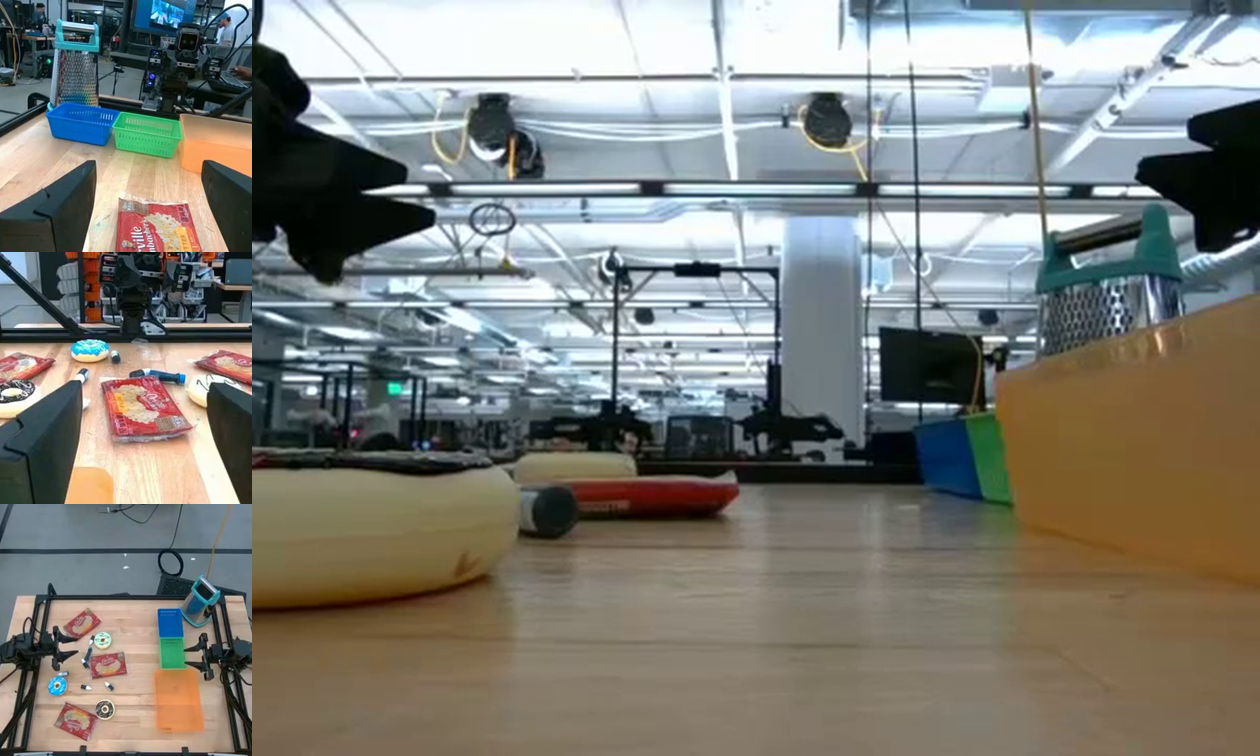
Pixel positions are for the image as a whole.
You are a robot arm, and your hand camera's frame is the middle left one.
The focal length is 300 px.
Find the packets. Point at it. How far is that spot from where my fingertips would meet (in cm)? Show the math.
Where the fingertips would meet: pixel (144, 391), depth ≈ 10.9 cm
Packets: pixel (142, 407), depth ≈ 43.3 cm
Forward = object depth - fingertip depth = 43.3 - 10.9 = 32.4 cm
Right of the fingertips ≈ 3.0 cm
Down from the fingertips ≈ 7.8 cm
Total distance = sqrt(forward^2 + right^2 + down^2) = sqrt(32.4^2 + 3.0^2 + 7.8^2) = 33.5 cm
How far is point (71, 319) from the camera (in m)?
0.759
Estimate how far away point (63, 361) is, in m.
0.646
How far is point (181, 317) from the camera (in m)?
2.340
